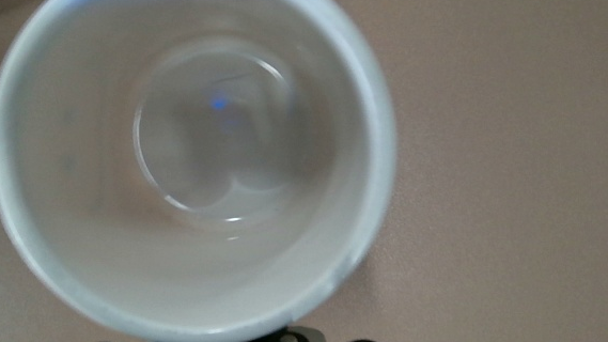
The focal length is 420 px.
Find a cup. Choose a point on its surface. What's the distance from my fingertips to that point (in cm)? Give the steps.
Where the fingertips would meet: at (242, 307), depth: about 16.4 cm
Cup: at (192, 134), depth: about 17.9 cm
Forward = object depth - fingertip depth = 17.9 - 16.4 = 1.5 cm
Right of the fingertips: about -2.2 cm
Down from the fingertips: about -6.9 cm
Total distance = sqrt(forward^2 + right^2 + down^2) = sqrt(1.5^2 + (-2.2)^2 + (-6.9)^2) = 7.4 cm
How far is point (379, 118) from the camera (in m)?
0.168
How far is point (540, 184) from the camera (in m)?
0.177
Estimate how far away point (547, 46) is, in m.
0.172
